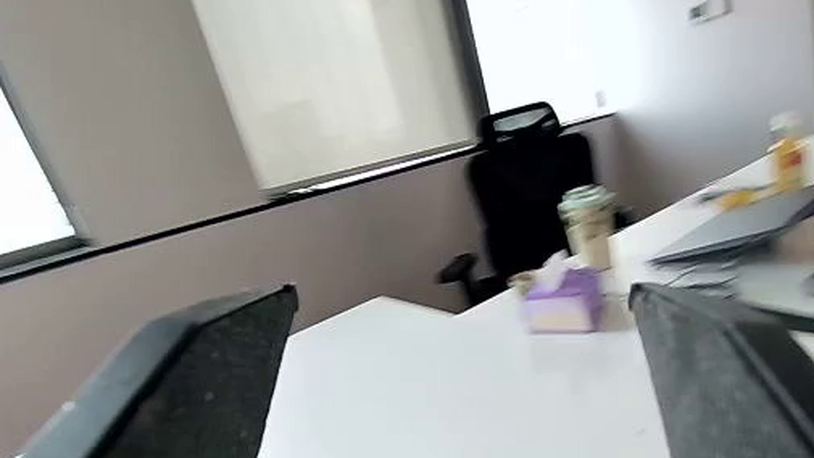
How broad is the tissue box near [571, 308], in mm? Leave out the unit.
114
Tell me how far into the scene the tissue box near [571, 308] sits, measured from the camera. Measure in mm. Leave out the unit.
687
